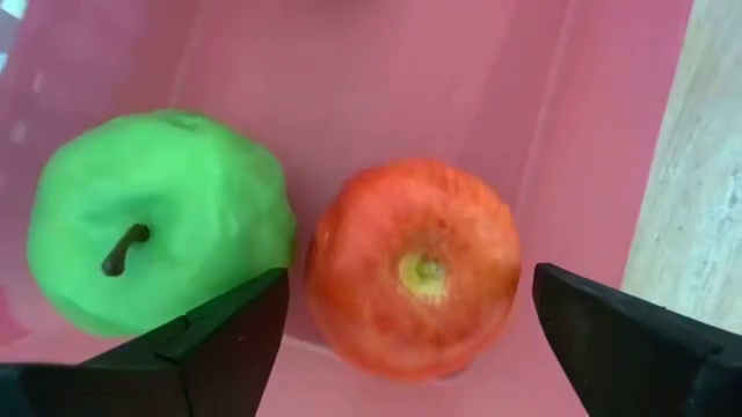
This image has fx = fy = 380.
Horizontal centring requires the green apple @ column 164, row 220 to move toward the right.
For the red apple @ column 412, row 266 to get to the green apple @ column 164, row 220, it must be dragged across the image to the left.
